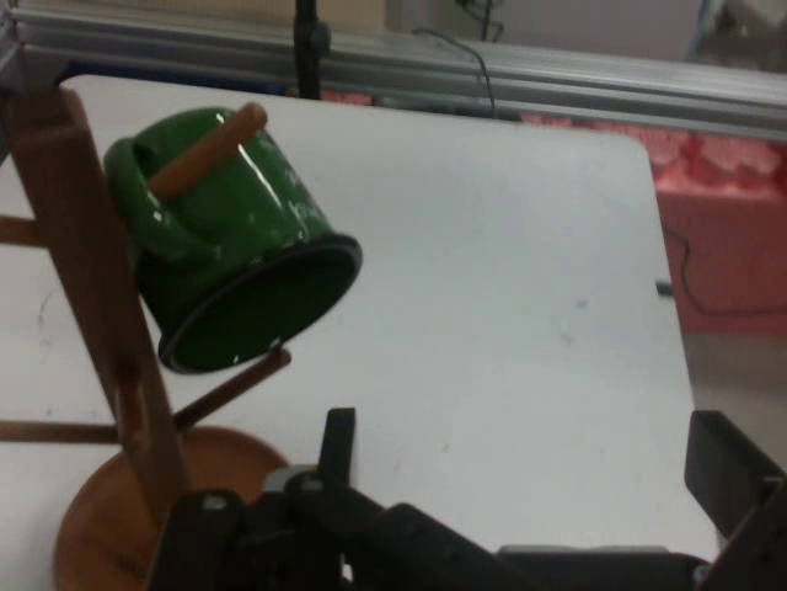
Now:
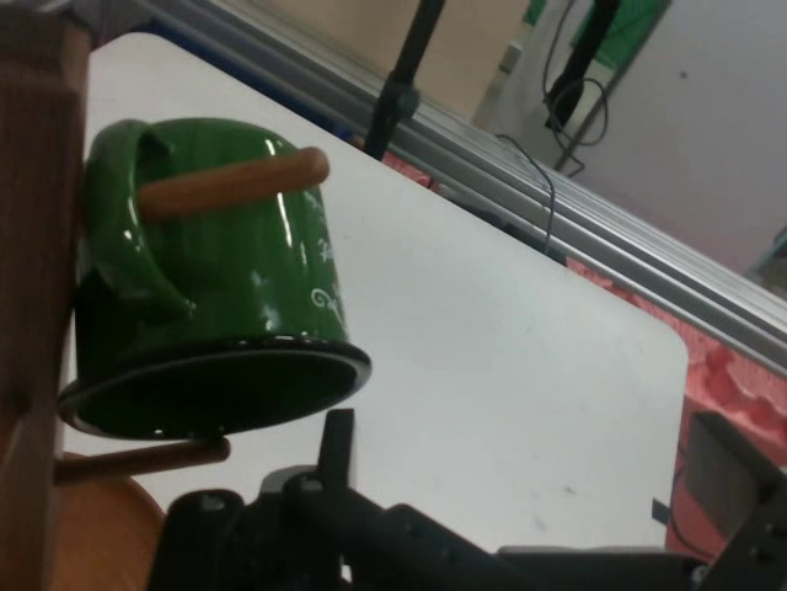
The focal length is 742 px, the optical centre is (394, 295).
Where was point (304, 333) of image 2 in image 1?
[299, 237]
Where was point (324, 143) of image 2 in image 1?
[262, 101]
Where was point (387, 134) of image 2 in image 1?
[315, 74]
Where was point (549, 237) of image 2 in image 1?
[493, 102]
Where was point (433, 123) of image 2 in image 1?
[351, 46]
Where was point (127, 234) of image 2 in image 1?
[156, 215]
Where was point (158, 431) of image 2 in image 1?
[235, 357]
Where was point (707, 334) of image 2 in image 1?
[671, 129]
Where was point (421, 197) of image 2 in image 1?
[366, 117]
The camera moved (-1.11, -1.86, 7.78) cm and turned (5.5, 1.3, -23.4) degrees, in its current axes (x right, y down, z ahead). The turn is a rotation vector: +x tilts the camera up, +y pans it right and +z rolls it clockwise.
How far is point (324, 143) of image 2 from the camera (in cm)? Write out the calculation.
Match in image 1: (262, 101)
Lens distortion: small
Without the rotation = (262, 101) rotated by (-5.5, -1.3, 23.4) degrees = (320, 134)
Disparity in y = 134 - 143 = -9 px, too small to triangulate
Estimated depth ~ 71.2 cm
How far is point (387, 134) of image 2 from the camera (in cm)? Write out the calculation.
Match in image 1: (315, 74)
Lens distortion: small
Without the rotation = (315, 74) rotated by (-5.5, -1.3, 23.4) degrees = (379, 131)
Disparity in x = 379 - 387 = -8 px, too small to triangulate
Estimated depth ~ 80.0 cm
